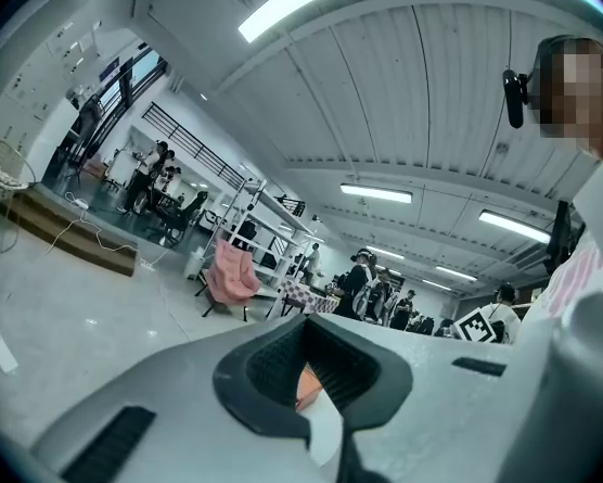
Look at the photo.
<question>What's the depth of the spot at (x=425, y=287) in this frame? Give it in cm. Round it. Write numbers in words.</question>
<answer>five hundred ninety-one centimetres</answer>
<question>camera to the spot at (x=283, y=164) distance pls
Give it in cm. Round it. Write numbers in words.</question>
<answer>three hundred fifty-six centimetres</answer>
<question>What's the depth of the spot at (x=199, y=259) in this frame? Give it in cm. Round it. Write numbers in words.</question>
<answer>two hundred fifty-four centimetres</answer>
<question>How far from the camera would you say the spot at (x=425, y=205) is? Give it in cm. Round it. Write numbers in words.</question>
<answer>two hundred sixty-four centimetres</answer>
